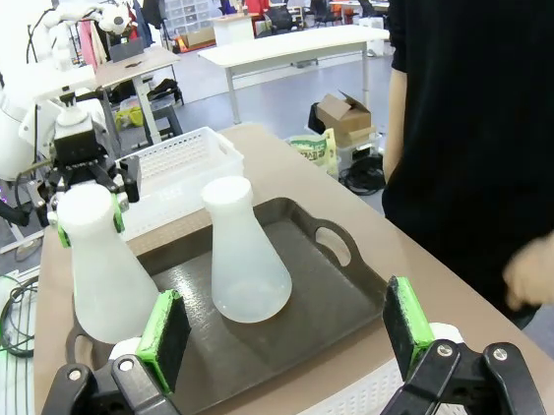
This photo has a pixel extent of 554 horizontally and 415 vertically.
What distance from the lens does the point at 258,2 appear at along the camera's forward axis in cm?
491.2

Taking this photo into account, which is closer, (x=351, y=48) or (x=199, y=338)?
(x=199, y=338)

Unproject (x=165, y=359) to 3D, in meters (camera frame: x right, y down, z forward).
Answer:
(-0.036, 0.049, 0.105)

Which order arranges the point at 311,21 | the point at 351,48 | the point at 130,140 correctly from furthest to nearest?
the point at 311,21 > the point at 130,140 > the point at 351,48

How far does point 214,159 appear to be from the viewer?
0.801 metres

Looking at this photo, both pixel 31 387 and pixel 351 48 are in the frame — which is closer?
pixel 31 387

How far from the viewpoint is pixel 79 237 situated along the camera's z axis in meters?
0.274

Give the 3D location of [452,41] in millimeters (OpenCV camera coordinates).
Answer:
(199, -189, 341)

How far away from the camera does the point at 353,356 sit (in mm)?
373

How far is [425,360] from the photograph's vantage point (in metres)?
0.085

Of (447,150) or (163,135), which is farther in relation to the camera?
(163,135)

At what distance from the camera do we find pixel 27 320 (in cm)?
63.8

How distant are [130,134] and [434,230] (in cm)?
353.0

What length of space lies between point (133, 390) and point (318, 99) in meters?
3.655

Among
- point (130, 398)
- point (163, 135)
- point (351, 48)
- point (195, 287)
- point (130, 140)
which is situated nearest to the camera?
point (130, 398)

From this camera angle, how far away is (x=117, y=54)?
8.441 ft

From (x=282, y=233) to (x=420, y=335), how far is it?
18.33 inches

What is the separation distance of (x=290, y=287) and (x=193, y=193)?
11.35 inches

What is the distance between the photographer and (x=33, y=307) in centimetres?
66.8

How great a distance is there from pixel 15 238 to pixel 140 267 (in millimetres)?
2589

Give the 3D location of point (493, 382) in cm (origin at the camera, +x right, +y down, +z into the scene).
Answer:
(5.8, 4.7, 7.5)

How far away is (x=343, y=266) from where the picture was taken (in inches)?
18.92

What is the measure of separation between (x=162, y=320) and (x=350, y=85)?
13.345 ft
